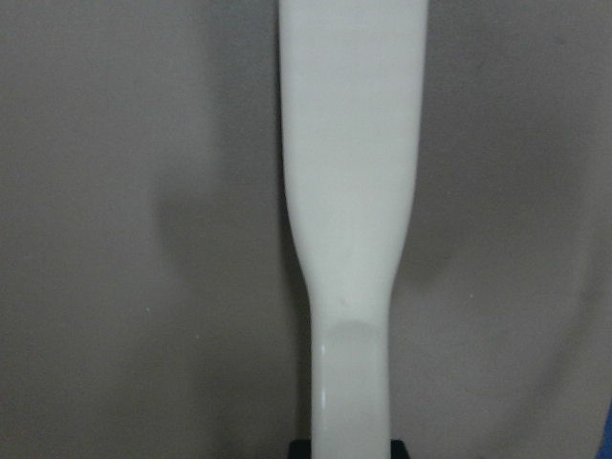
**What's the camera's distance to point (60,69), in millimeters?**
180 mm

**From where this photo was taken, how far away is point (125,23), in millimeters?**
176 mm

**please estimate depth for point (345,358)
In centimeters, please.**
14.4 cm

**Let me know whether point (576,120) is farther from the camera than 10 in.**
No

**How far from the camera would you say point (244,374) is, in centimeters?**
21.0 cm

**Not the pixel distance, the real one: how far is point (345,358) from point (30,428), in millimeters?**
176 mm

